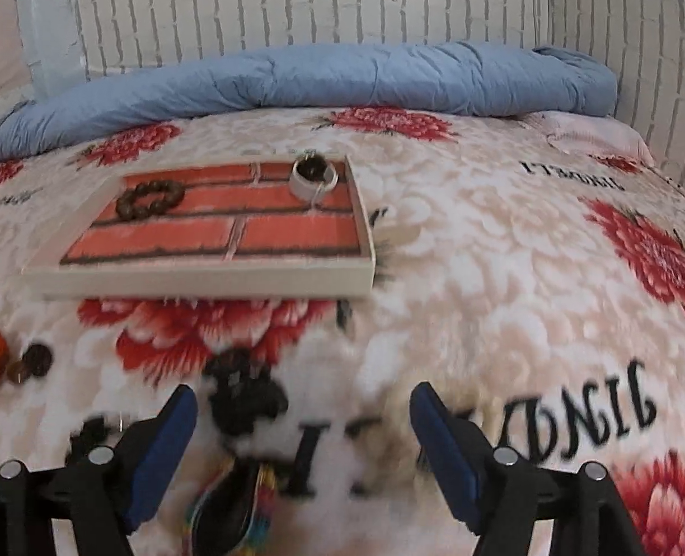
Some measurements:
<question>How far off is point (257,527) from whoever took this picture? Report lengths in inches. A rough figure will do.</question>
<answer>Estimated at 5 inches.</answer>
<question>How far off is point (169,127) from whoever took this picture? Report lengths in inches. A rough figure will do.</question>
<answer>Estimated at 27 inches.</answer>
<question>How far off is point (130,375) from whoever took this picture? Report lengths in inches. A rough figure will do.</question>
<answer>Estimated at 8 inches.</answer>
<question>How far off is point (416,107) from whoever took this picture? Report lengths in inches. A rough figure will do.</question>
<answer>Estimated at 30 inches.</answer>
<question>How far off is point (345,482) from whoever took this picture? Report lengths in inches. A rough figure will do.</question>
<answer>Estimated at 6 inches.</answer>
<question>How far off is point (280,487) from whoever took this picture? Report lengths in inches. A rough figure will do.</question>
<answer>Estimated at 6 inches.</answer>
